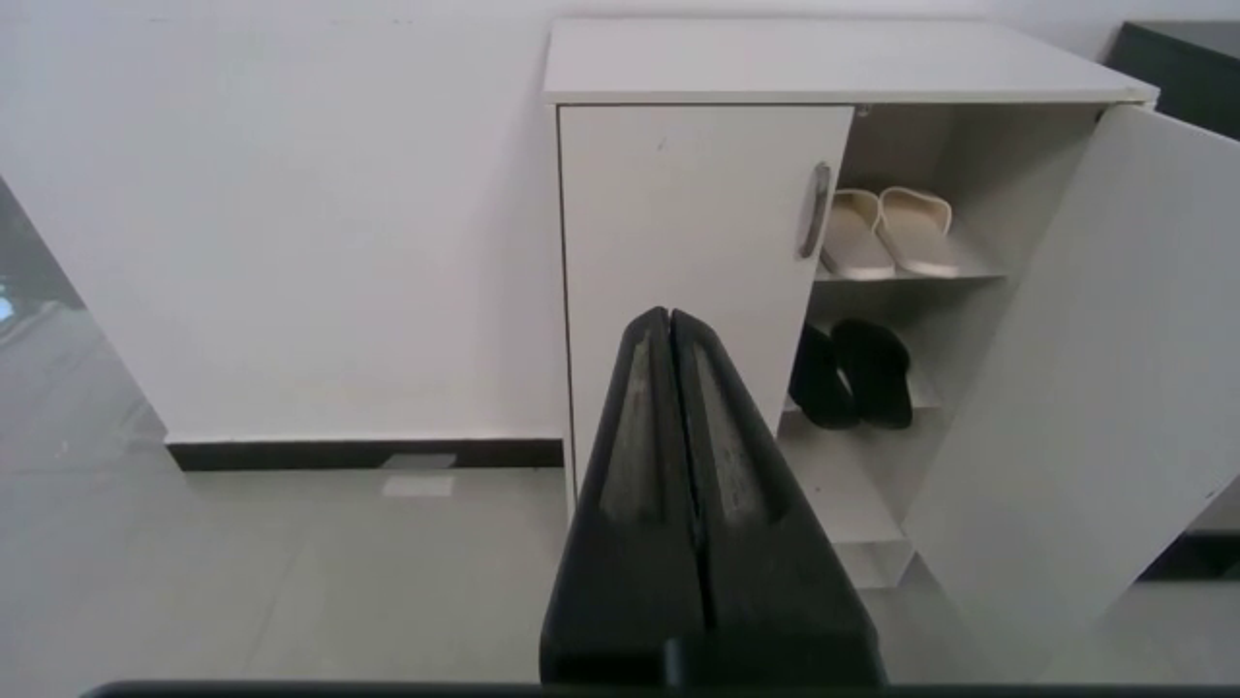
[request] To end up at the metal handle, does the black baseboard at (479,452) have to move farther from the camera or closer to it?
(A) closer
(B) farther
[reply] (A) closer
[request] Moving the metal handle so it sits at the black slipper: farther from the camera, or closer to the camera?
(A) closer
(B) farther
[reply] (B) farther
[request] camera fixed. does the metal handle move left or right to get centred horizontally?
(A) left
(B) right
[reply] (A) left
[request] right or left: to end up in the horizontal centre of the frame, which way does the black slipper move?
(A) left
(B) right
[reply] (A) left
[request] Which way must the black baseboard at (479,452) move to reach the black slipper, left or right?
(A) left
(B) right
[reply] (B) right
